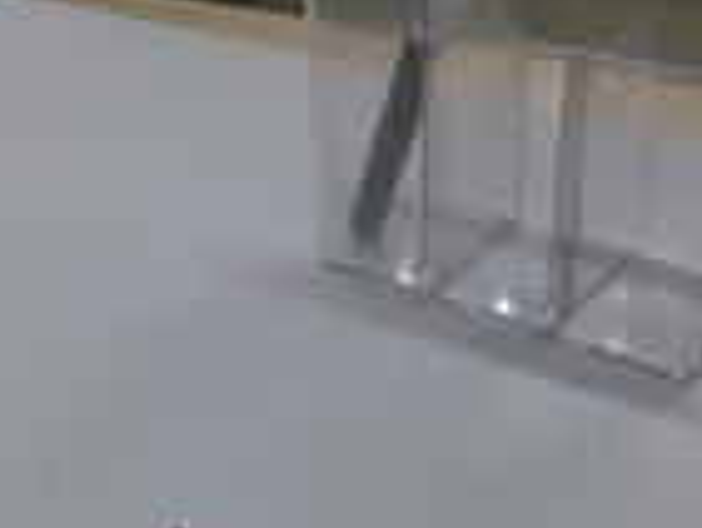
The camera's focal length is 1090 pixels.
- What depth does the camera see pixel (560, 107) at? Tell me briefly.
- Somewhere near 28.1 centimeters.
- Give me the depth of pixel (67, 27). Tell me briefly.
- It's 59.1 centimeters away.
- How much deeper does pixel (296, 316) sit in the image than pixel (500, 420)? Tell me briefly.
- Around 4.8 centimeters, I think.
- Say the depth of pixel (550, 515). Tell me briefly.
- Roughly 25.3 centimeters from the viewpoint.
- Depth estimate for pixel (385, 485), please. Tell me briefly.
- It's about 26.3 centimeters away.
